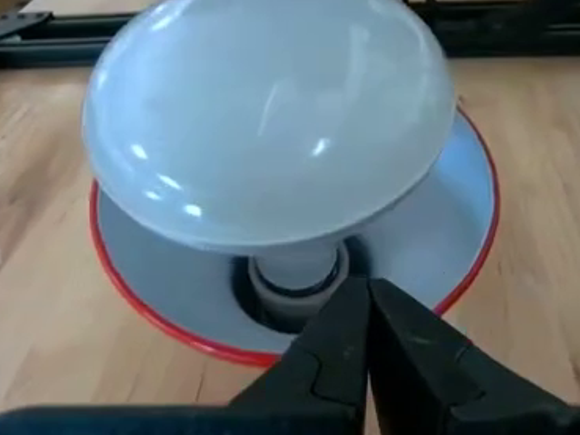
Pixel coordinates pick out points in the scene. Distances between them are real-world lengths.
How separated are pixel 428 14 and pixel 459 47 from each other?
4.9 cm

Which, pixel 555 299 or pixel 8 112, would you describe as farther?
pixel 8 112

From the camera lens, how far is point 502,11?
43.0cm

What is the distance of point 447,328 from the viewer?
0.078m

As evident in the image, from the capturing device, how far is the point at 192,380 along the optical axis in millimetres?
257

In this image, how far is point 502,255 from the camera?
28.9 cm

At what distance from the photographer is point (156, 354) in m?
0.270

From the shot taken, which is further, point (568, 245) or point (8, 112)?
point (8, 112)

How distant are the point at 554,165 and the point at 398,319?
0.998 feet

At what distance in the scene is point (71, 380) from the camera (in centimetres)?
26.6

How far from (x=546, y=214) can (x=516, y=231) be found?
25 mm

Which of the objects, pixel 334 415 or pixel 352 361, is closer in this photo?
pixel 334 415

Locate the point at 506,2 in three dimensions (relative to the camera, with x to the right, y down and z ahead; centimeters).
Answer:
(20.1, -20.0, 45.6)

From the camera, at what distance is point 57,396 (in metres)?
0.260

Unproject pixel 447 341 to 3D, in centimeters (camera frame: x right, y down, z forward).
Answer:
(2.3, 1.8, 7.4)

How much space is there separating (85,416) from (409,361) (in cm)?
4.8

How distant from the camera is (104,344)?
278 mm
